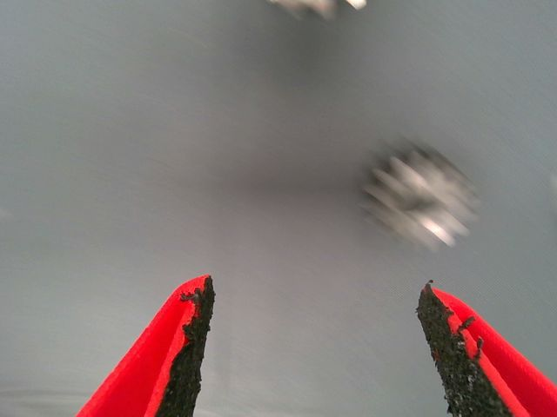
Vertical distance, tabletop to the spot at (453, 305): 9.8 cm
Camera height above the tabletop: 15.7 cm
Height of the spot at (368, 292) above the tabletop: 0.0 cm
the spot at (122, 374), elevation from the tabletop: 12.1 cm
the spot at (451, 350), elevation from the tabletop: 10.8 cm
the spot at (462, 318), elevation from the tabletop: 10.2 cm
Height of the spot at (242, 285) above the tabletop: 0.0 cm
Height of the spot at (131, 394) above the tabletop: 12.4 cm
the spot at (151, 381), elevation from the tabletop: 12.1 cm
